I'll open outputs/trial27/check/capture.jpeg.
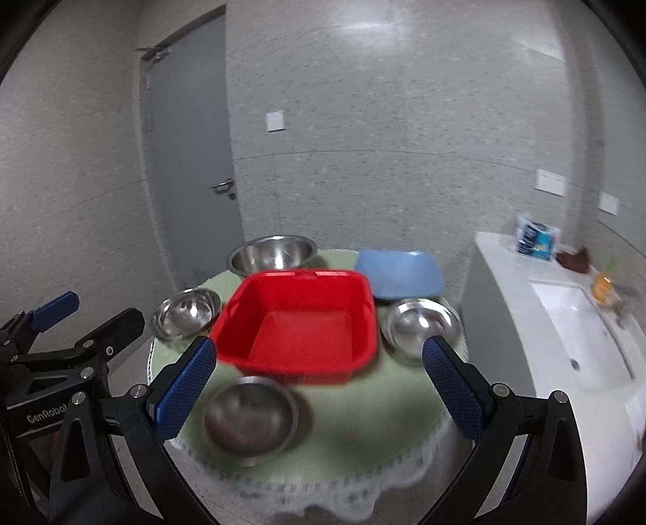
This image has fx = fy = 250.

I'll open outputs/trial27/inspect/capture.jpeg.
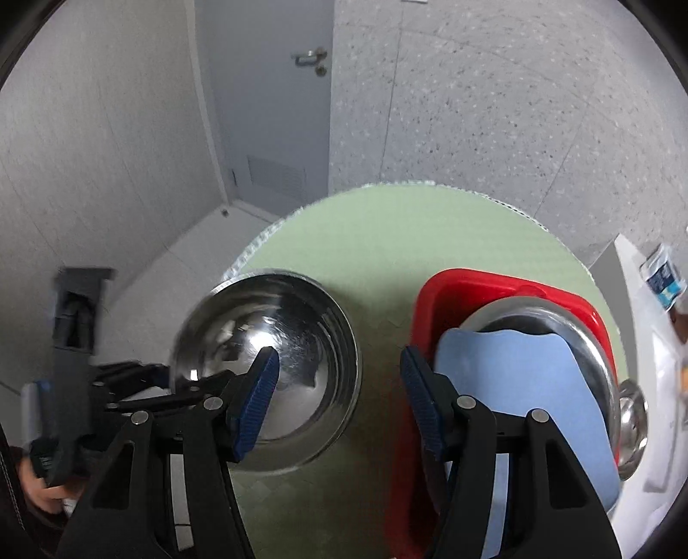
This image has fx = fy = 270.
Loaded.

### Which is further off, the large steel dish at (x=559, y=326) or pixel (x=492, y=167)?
pixel (x=492, y=167)

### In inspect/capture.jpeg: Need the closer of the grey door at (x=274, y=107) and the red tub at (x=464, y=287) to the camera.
the red tub

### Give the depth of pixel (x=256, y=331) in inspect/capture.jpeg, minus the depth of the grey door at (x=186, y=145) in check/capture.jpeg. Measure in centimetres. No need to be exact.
-100 centimetres

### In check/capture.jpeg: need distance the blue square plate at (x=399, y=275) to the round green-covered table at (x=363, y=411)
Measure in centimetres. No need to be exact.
30 centimetres

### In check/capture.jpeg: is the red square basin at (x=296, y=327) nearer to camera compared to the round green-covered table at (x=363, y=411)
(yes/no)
no

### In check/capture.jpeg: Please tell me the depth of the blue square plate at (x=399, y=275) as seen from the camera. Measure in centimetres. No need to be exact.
49 centimetres

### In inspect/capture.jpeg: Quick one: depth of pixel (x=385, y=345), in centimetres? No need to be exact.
24 centimetres

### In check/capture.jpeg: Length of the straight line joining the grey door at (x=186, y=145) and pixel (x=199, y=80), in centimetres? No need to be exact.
41 centimetres

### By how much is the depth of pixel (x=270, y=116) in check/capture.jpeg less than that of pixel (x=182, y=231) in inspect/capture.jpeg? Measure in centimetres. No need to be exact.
57 centimetres

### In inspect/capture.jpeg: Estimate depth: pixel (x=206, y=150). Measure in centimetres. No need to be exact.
135 centimetres

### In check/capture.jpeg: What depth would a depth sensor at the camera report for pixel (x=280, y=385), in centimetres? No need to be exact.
26 centimetres

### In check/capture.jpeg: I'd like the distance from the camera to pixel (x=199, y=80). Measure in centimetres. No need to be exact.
97 centimetres

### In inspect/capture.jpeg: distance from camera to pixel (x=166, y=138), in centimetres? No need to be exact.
107 centimetres

